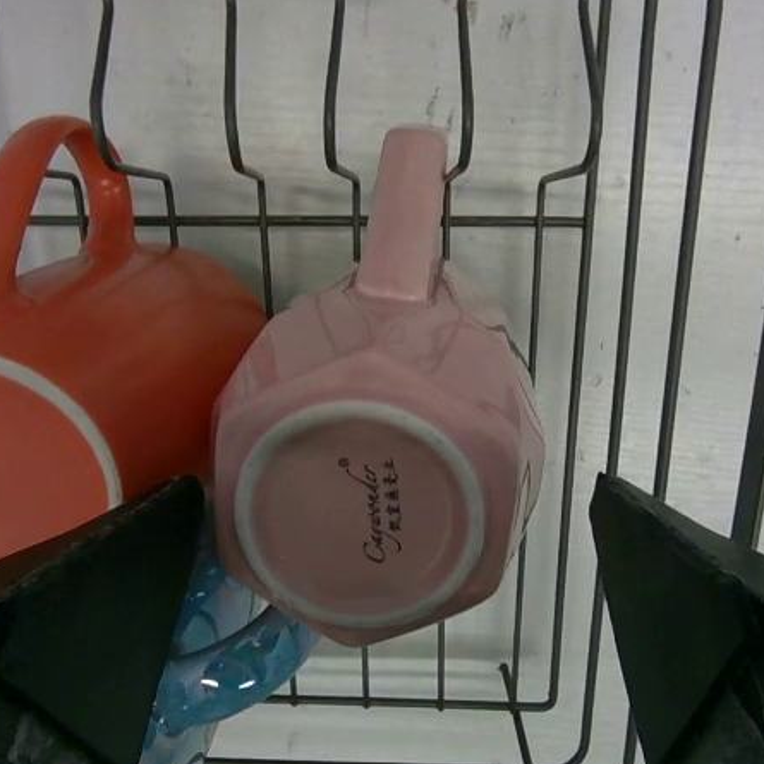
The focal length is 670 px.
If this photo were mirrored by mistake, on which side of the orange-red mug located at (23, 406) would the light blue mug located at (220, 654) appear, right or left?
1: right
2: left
2: left

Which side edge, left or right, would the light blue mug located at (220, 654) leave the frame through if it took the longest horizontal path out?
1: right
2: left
1: right

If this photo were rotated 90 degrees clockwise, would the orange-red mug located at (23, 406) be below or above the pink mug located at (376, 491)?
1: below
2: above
2: above

